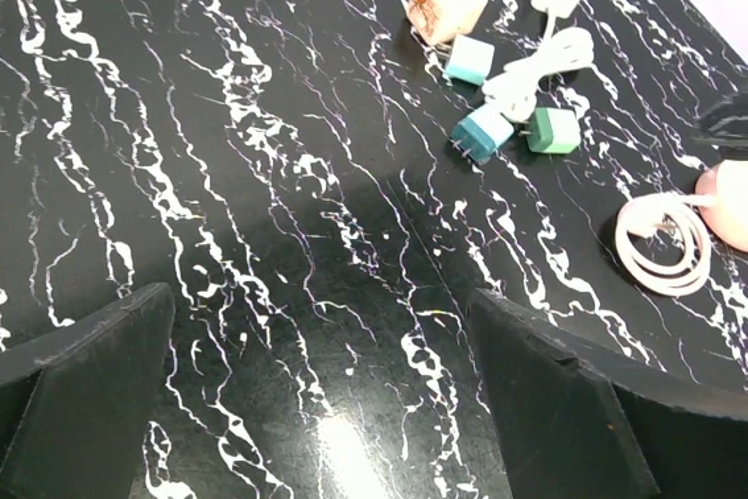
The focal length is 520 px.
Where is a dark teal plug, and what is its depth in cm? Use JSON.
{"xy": [482, 135], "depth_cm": 49.5}
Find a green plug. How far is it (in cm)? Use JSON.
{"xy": [552, 128], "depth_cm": 51.1}
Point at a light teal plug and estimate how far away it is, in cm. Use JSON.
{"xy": [471, 58], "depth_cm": 53.2}
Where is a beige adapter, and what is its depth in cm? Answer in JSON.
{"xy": [447, 3], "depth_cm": 51.8}
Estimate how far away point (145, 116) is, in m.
0.48
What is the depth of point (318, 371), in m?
0.41
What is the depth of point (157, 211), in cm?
44.6
